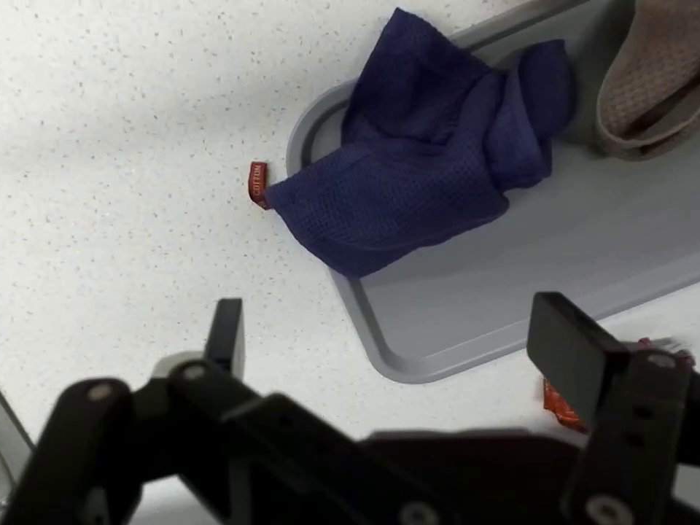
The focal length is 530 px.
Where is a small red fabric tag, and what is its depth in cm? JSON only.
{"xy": [257, 184], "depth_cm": 40.5}
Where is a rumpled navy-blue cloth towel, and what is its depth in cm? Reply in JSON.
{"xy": [406, 189], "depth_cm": 34.9}
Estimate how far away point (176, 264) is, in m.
0.440
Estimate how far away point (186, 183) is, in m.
0.406
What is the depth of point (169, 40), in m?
0.354
